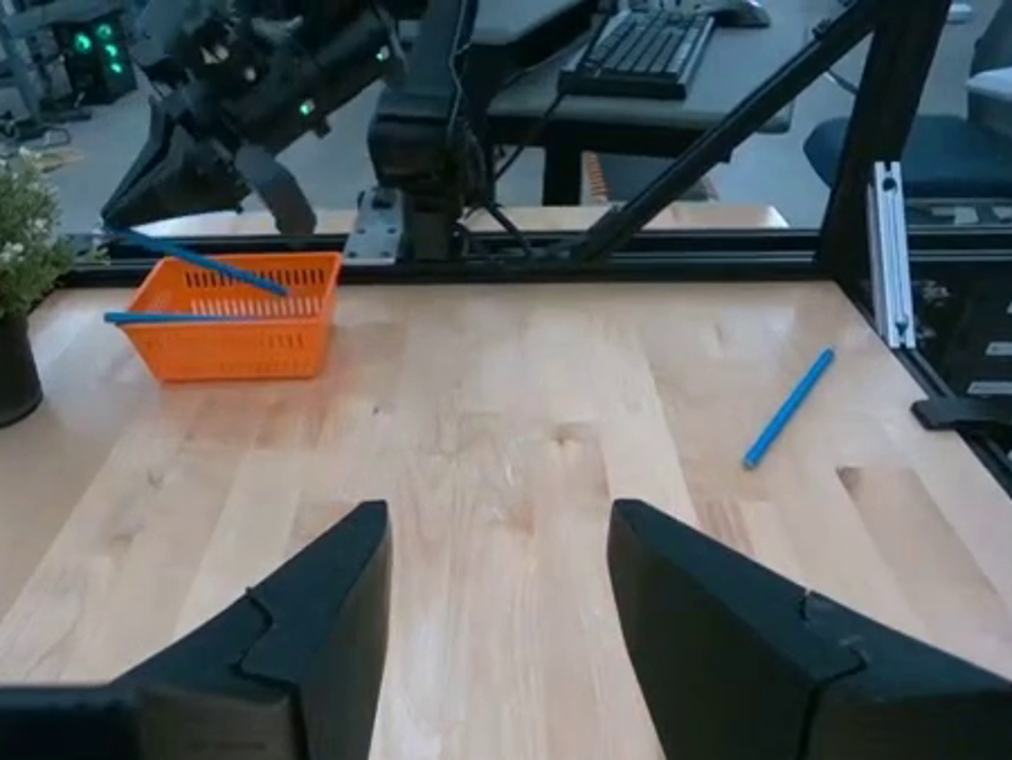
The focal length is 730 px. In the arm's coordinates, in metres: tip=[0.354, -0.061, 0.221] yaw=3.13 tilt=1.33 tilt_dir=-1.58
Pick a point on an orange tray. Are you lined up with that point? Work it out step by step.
Orange tray: pixel (266, 345)
Where the gripper would land if it went straight down: below the image
Gap right in the image ≈ -0.139 m
Gap up in the image ≈ 0.383 m
Image right, in the arm's axes = (cos(yaw), sin(yaw)) = (cos(3.13), sin(3.13)) = (-1.000, 0.012)
Image up, in the arm's axes = (-sin(yaw), cos(yaw)) = (-0.012, -1.000)
Move = gap right * image right + gap up * image up = -0.139 * (-1.000, 0.012) + 0.383 * (-0.012, -1.000) = (0.134, -0.385) m
Target = tip + move = (0.354, -0.061) + (0.134, -0.385) = (0.488, -0.446) m
Length of the move = sqrt(0.134^2 + (-0.385)^2) = 0.408 m
Lined up (within 0.02 m)? 0.408 >= 0.02, so no
